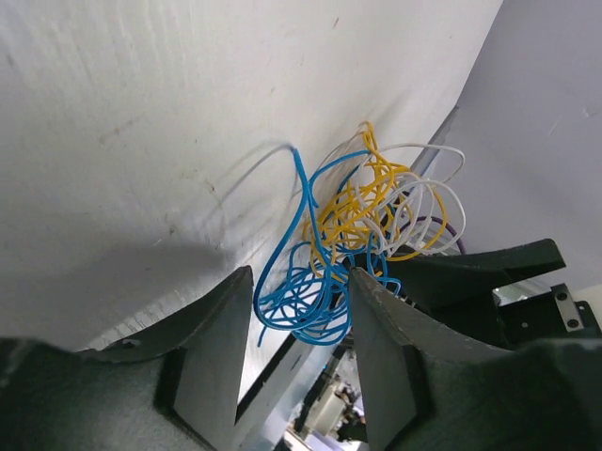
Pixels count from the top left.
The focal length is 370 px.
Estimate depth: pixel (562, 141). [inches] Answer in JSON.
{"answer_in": 21.5}
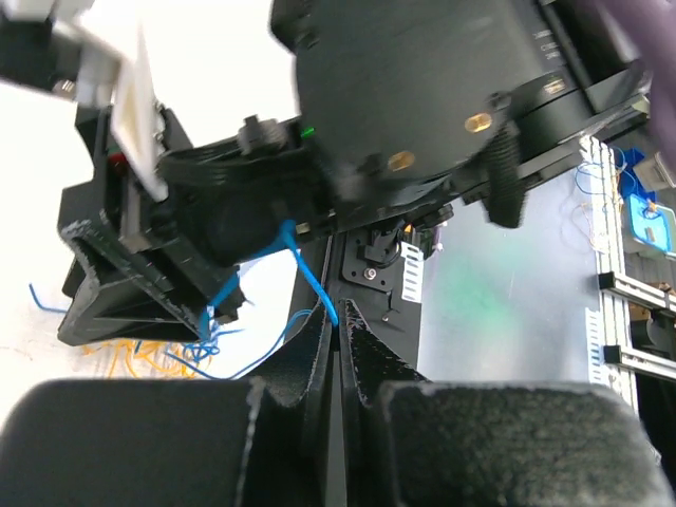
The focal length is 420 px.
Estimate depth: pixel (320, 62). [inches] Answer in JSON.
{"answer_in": 4.0}
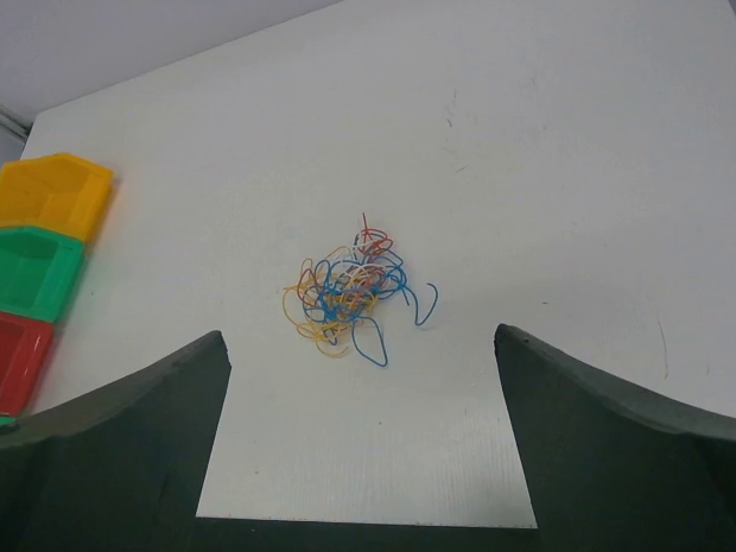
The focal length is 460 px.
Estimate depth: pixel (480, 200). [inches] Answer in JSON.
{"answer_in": 19.7}
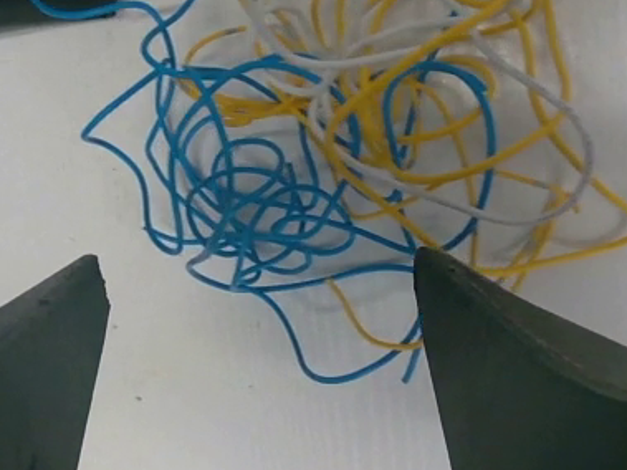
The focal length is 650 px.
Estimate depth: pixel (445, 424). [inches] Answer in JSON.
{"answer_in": 5.2}
